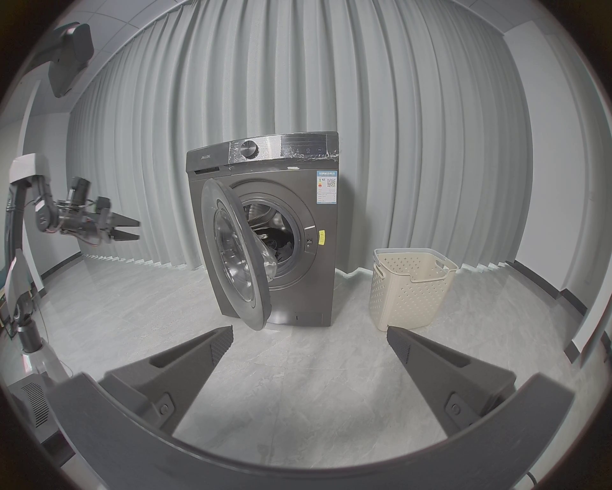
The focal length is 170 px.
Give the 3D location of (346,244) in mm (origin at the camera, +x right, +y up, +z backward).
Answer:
(286, 0, -1152)

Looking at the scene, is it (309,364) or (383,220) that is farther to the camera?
(383,220)

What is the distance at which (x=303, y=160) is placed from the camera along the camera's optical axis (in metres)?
0.497

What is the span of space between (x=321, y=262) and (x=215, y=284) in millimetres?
527

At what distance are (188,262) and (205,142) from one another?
0.995m

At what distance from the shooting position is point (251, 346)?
2.187 ft

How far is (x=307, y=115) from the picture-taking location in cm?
86.4

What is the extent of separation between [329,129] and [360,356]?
1.219 metres

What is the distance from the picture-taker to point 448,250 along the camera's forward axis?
3.701ft

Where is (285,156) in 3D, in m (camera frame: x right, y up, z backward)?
(-0.069, 0.286, -0.493)

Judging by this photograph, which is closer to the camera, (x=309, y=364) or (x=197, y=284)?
(x=309, y=364)

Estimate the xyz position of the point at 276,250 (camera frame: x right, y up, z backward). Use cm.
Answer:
(-14.4, -2.6, -79.6)

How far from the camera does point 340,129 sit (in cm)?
90.3

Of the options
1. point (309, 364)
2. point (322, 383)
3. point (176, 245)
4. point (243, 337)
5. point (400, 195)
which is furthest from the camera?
point (176, 245)

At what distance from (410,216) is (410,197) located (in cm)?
13.9

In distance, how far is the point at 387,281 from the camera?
0.643 m

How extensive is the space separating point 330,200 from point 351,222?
596 millimetres

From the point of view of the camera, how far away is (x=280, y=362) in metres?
0.599

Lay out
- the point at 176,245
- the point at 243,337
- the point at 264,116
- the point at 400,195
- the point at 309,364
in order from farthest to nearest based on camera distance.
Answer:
the point at 176,245, the point at 400,195, the point at 264,116, the point at 243,337, the point at 309,364

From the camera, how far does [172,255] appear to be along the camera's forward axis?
4.224 feet

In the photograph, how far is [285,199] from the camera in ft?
1.852

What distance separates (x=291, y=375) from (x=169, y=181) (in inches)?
59.77
